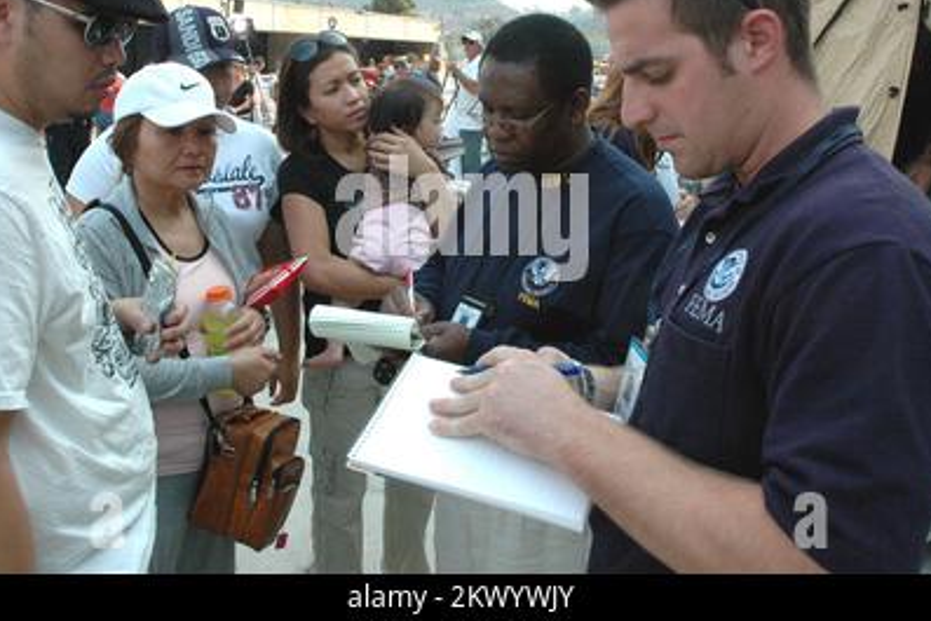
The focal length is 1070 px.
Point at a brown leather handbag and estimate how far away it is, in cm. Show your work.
Location: (249, 474)
Endpoints: (238, 540), (261, 408)
Size in the image = √((261 − 238)² + (540 − 408)²) = 134 px
Physical size ≈ 22.1 cm
Distance from the camera = focal length × physical size / size in the image = 1070 × 22.1 / 134 = 176.5 cm
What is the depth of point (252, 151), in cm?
227.3
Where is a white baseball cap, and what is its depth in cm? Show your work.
Location: (170, 97)
Endpoints: (118, 92), (233, 118)
Size in the image = √((233 − 118)² + (118 − 92)²) = 118 px
Physical size ≈ 20.1 cm
Distance from the camera = focal length × physical size / size in the image = 1070 × 20.1 / 118 = 182.3 cm
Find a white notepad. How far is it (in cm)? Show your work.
Location: (458, 455)
Endpoints: (376, 411), (585, 521)
Size in the image = √((585 − 376)² + (521 − 411)²) = 236 px
Physical size ≈ 25.6 cm
Distance from the camera = focal length × physical size / size in the image = 1070 × 25.6 / 236 = 116.1 cm
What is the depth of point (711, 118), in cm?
110.5
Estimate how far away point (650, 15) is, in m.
1.121
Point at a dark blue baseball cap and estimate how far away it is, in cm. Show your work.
Location: (198, 38)
Endpoints: (158, 33), (235, 43)
Size in the image = √((235 − 158)² + (43 − 33)²) = 78 px
Physical size ≈ 17.5 cm
Distance from the camera = focal length × physical size / size in the image = 1070 × 17.5 / 78 = 240.1 cm
